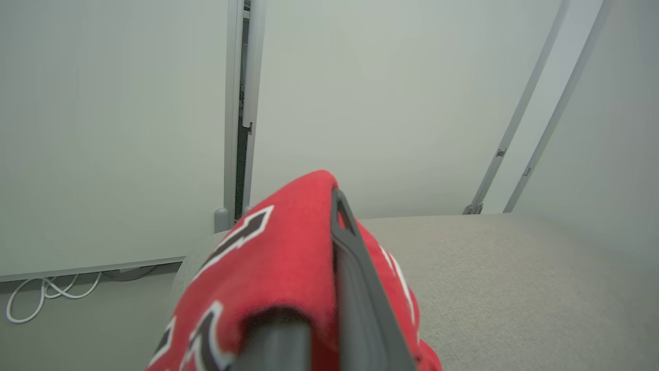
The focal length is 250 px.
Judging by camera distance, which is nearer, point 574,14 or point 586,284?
point 586,284

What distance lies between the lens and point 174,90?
0.552 metres

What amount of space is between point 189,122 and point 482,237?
75.2 centimetres

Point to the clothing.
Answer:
(278, 248)

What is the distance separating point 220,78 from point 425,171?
30.19 inches

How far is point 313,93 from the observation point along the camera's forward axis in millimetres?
667

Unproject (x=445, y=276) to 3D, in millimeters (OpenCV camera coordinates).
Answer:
(209, 163, 437)

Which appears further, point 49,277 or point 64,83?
point 49,277

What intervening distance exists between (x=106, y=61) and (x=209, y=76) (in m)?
0.193

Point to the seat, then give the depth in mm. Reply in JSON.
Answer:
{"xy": [515, 277], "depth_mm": 464}

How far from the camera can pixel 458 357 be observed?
12.06 inches

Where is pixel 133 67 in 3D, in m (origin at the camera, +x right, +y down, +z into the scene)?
(-0.400, -0.242, 0.503)

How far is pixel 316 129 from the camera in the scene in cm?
72.2

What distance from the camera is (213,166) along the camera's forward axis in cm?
66.3

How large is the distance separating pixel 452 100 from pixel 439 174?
299 millimetres

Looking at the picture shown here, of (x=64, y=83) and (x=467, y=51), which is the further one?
(x=467, y=51)

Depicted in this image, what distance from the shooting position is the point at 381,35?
25.89 inches

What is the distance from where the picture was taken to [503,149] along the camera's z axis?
107.6 cm

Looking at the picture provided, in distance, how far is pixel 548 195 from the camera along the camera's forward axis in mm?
940
